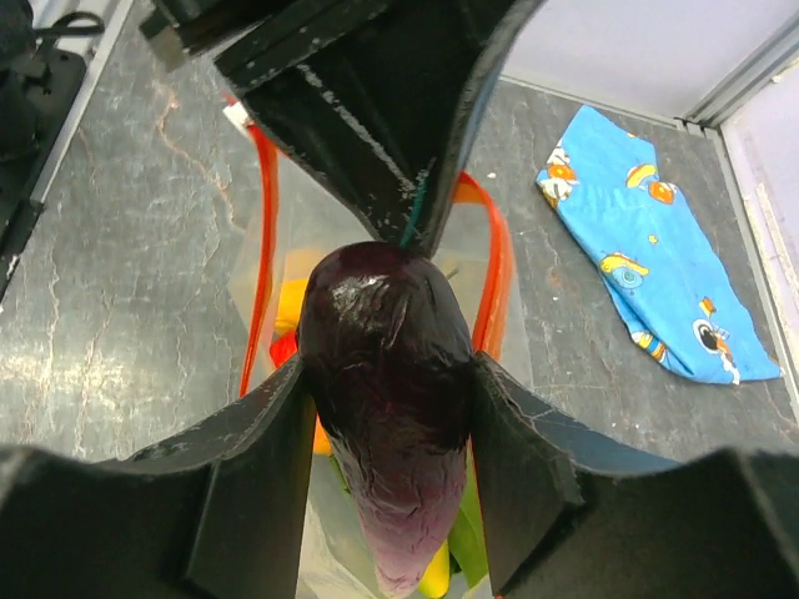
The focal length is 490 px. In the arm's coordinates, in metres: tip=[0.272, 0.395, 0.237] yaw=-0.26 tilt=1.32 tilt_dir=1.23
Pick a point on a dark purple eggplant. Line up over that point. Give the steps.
Dark purple eggplant: pixel (387, 355)
Going straight down, the gripper lands at: (393, 356)
Offset right in the image ≈ -0.010 m
Offset up in the image ≈ -0.009 m
Image right, in the arm's axes = (cos(yaw), sin(yaw)) = (cos(-0.26), sin(-0.26)) = (0.966, -0.257)
Image up, in the arm's axes = (-sin(yaw), cos(yaw)) = (0.257, 0.966)
Move = offset right × image right + offset up × image up = -0.010 × (0.966, -0.257) + (-0.009) × (0.257, 0.966) = (-0.012, -0.006) m
Target = tip + move = (0.272, 0.395) + (-0.012, -0.006) = (0.260, 0.389) m
Length of the move = √((-0.012)² + (-0.006)²) = 0.013 m
Lined up before moving (within 0.02 m)? 0.013 < 0.02, so yes
